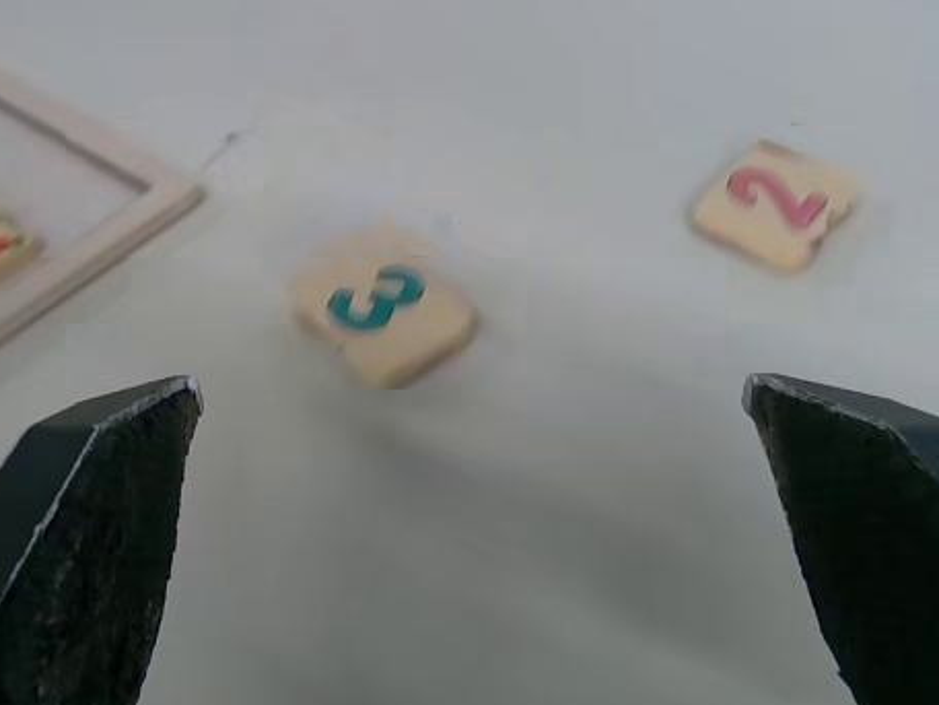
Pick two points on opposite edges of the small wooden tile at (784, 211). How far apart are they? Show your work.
Physical size ≈ 2.7 cm
Edge pixels: (731, 170), (821, 240)
Size in the image = sqrt((821 - 731)^2 + (240 - 170)^2) = 114 px
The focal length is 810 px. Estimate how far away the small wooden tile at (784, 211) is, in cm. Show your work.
Depth = focal length * physical size / size in the image = 810 * 2.7 / 114 = 19.2 cm
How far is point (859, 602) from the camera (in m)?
0.078
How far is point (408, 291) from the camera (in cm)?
17.2
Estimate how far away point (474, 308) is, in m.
0.170
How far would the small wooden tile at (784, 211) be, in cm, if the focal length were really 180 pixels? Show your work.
Depth = focal length * physical size / size in the image = 180 * 2.7 / 114 = 4.3 cm
